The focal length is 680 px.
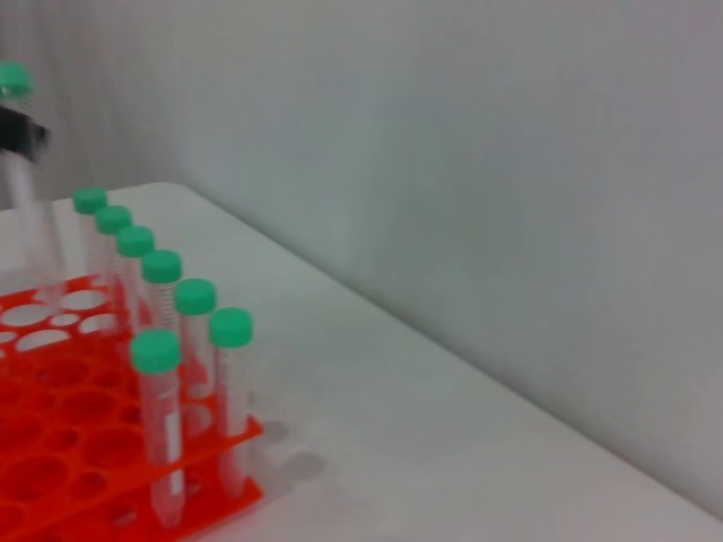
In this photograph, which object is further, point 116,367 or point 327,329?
point 327,329

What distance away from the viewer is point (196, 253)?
0.677 m

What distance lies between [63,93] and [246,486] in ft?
2.729

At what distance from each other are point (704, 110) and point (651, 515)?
9.41 inches

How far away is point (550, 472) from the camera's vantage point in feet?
1.456

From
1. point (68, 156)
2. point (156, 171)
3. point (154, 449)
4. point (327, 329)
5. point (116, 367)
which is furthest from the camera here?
point (68, 156)

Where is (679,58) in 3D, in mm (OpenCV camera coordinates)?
(164, -114, 365)

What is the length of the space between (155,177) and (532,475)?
634mm

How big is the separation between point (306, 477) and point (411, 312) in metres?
0.202

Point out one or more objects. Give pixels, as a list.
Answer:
- held test tube (15, 82)

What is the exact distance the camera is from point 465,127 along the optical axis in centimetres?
48.2

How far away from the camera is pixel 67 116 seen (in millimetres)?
1044

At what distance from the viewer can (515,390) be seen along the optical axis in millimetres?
522

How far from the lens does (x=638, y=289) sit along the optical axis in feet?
1.379

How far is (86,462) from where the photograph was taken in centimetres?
34.7

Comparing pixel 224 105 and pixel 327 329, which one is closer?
pixel 327 329

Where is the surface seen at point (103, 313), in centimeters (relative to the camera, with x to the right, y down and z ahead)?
(-18.1, 2.8, 46.9)

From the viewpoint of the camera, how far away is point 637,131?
1.287 feet
